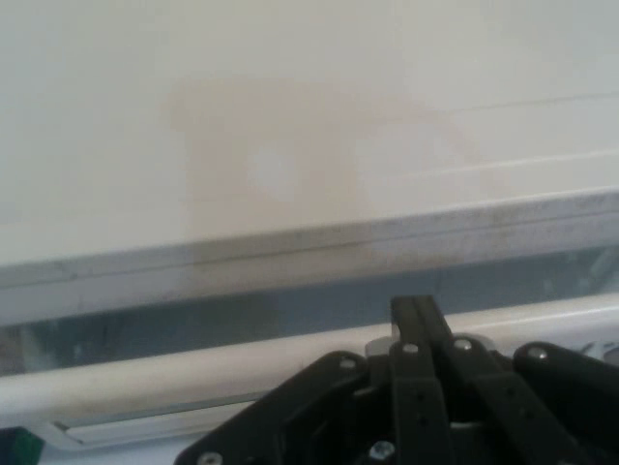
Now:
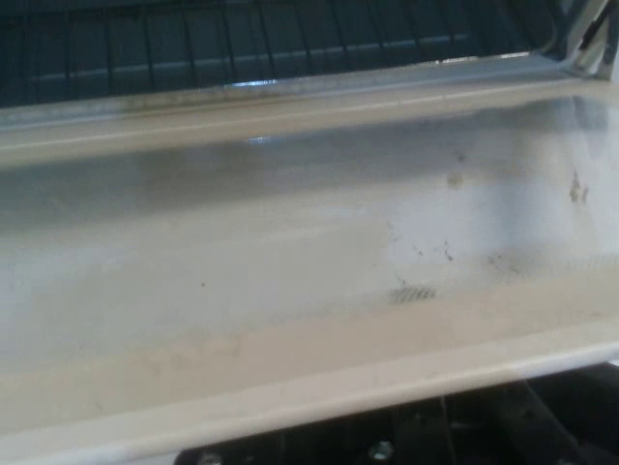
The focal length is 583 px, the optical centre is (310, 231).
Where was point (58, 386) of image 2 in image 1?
out of view
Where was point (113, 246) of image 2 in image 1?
out of view
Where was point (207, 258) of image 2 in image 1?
out of view
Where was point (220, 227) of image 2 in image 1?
out of view
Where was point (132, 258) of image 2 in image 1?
out of view
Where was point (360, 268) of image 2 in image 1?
out of view
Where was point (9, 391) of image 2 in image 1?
out of view
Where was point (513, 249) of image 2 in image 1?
out of view
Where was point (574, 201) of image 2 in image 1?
out of view
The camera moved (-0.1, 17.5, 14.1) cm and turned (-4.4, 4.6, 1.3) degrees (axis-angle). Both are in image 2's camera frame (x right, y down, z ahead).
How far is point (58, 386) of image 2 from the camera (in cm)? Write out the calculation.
In image 1: out of view, so can't triangulate
Estimated depth ≈ 30.4 cm
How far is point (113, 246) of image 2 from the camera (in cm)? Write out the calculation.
In image 1: out of view, so can't triangulate
Estimated depth ≈ 34.2 cm
